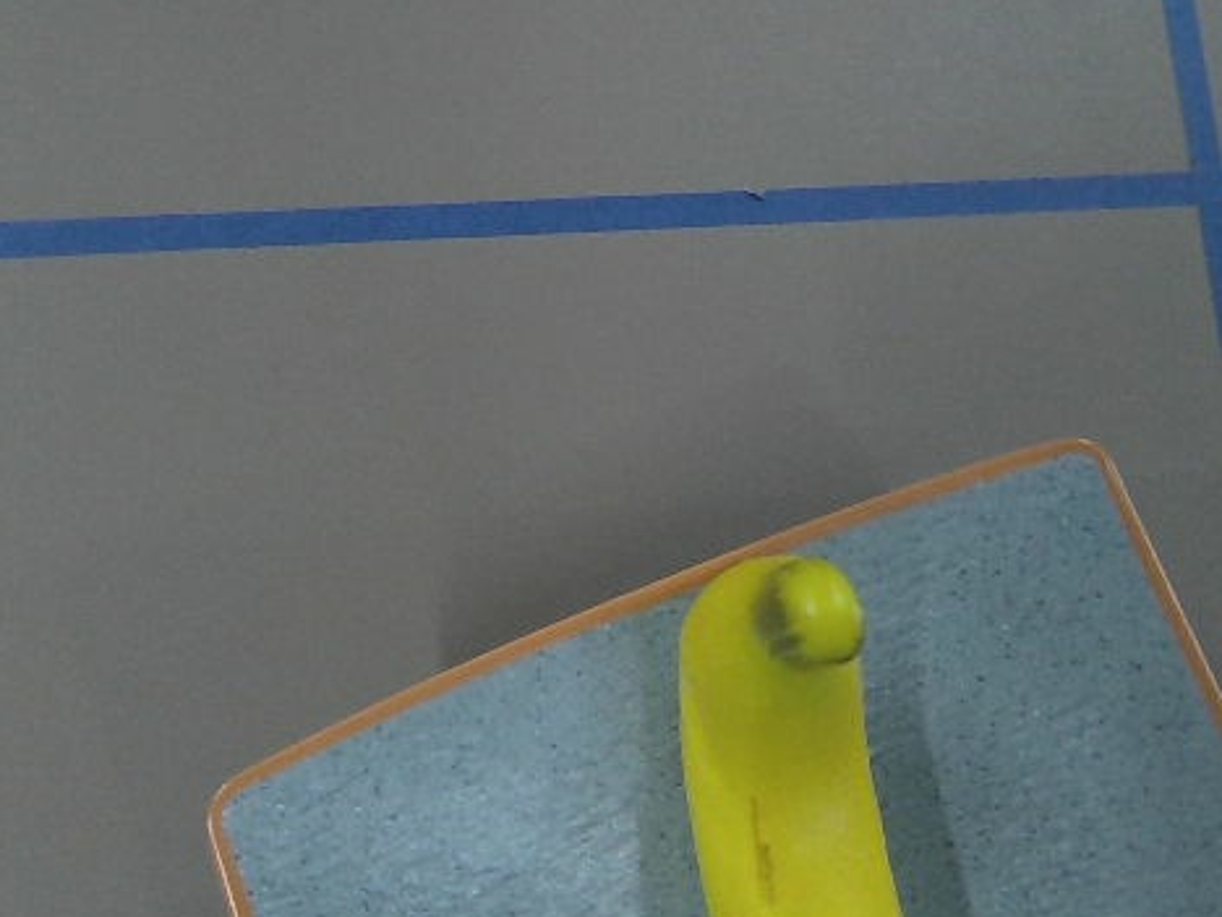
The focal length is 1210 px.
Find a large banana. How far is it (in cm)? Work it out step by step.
Pixel: (792, 852)
Edge pixels: (698, 856), (880, 823)
Span in the image = √((880 − 698)² + (856 − 823)²) = 185 px
Physical span ≈ 3.6 cm
Depth = focal length × physical span ÷ span in the image = 1210 × 3.6 ÷ 185 = 23.5 cm
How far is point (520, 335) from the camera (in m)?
0.329
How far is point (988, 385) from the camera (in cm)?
33.8
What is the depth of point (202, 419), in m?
0.318
